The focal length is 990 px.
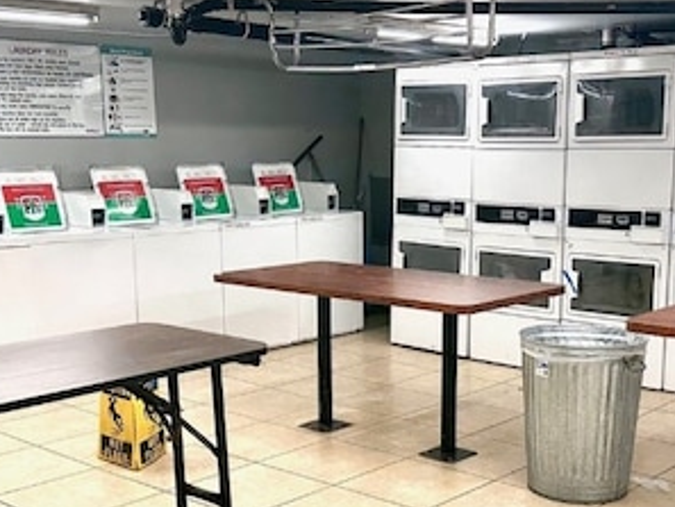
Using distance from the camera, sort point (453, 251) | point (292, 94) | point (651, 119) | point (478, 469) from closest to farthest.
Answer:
point (478, 469)
point (651, 119)
point (453, 251)
point (292, 94)

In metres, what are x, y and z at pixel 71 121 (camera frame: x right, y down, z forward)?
(-1.86, -0.91, 7.22)

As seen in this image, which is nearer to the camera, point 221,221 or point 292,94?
point 221,221

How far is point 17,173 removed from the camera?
6.60 m

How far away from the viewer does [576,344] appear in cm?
455

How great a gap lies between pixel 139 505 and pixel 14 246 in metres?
2.44

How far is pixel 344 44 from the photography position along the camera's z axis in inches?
285

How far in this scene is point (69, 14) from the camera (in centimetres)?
615

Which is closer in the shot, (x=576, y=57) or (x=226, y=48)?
(x=576, y=57)

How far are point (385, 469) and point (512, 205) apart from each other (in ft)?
8.94

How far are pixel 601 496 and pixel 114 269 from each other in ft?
12.1

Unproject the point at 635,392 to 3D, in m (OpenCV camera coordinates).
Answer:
(1.32, 0.61, 4.26)

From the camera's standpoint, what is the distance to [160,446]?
494cm

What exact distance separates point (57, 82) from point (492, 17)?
3.29 m

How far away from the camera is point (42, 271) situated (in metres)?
6.34

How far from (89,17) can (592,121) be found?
3.20 m

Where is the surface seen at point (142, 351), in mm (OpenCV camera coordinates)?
(-632, 321, 3246)

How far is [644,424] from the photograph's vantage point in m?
5.56

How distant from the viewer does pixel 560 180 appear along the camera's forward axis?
663 cm

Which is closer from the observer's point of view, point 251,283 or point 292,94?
point 251,283

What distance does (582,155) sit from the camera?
651 centimetres

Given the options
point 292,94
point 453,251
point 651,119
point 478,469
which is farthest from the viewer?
point 292,94

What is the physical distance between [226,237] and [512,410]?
2551 millimetres
